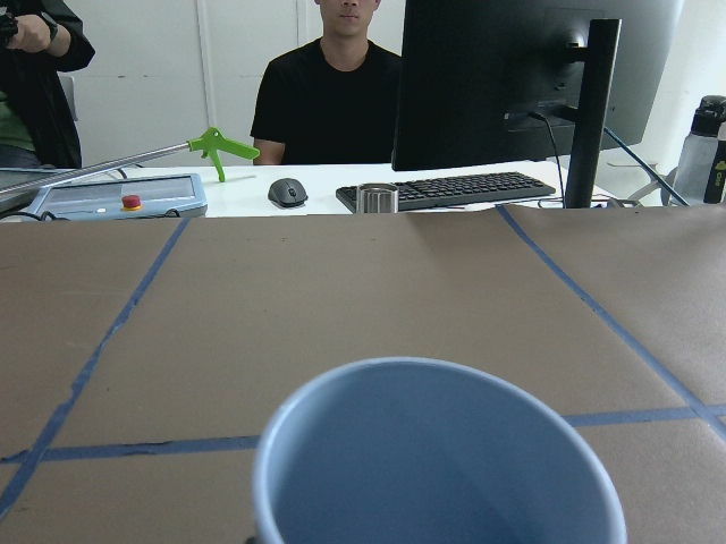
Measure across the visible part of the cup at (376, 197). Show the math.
Real size ≈ 5.6 cm
Opposite edges: (356, 197), (397, 197)
Apparent size = 397 - 356 = 41 px
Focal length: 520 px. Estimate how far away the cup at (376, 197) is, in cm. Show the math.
Depth = focal length * real size / apparent size = 520 * 5.6 / 41 = 71.0 cm
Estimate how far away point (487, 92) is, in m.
0.723
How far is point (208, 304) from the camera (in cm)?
45.4
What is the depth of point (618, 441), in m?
0.305
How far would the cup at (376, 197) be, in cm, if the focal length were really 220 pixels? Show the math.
Depth = focal length * real size / apparent size = 220 * 5.6 / 41 = 30.0 cm
